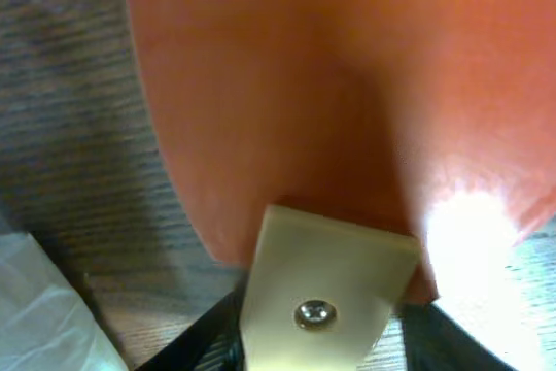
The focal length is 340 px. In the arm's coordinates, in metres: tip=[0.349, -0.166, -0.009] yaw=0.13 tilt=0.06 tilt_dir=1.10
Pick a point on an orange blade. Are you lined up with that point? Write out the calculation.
Orange blade: at (354, 124)
Where the gripper would land: (319, 307)
Gap right in the image ≈ 0.008 m
Gap up in the image ≈ 0.052 m
Image right, in the arm's axes = (cos(yaw), sin(yaw)) = (cos(0.13), sin(0.13)) = (0.992, 0.130)
Image up, in the arm's axes = (-sin(yaw), cos(yaw)) = (-0.130, 0.992)
Move = gap right × image right + gap up × image up = 0.008 × (0.992, 0.130) + 0.052 × (-0.130, 0.992) = (0.001, 0.053) m
New position = tip + move = (0.349, -0.166) + (0.001, 0.053) = (0.350, -0.113) m
Distance to move = √(0.001² + 0.053²) = 0.053 m
Lined up (within 0.02 m)? 0.053 ≥ 0.02, so no
